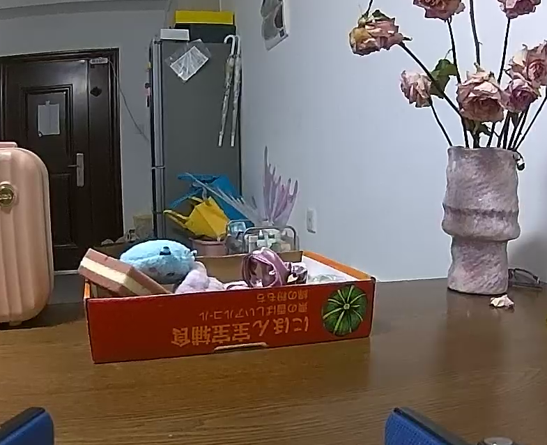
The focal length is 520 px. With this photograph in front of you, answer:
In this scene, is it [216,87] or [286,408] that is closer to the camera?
[286,408]

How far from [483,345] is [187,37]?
3086mm

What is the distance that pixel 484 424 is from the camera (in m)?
0.384

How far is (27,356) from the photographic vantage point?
1.721 feet

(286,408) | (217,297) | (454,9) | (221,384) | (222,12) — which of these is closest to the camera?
(286,408)

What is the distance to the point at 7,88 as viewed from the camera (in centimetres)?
446.8

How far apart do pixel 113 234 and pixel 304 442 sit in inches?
191.03

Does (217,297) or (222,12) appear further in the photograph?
(222,12)

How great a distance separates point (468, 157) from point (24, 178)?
667mm

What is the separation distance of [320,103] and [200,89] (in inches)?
54.95

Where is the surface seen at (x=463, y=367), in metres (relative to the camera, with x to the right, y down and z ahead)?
(0.205, 0.148, 0.513)

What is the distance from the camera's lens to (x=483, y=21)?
42.47 inches

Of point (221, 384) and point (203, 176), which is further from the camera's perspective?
point (203, 176)

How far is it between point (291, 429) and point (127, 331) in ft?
0.720

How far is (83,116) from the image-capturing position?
4737 millimetres

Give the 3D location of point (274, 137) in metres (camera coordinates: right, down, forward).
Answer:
(0.007, -0.444, 2.712)

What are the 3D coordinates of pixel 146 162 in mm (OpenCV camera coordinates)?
(-1227, -597, 4982)

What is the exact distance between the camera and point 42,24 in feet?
14.657

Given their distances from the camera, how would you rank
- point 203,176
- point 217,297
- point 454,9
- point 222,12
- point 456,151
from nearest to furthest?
point 217,297
point 454,9
point 456,151
point 203,176
point 222,12

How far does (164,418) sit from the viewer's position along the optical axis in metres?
0.397

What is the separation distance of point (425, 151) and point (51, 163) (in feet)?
13.698

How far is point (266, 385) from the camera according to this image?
18.50 inches

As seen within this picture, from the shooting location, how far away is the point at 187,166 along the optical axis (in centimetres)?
329.8
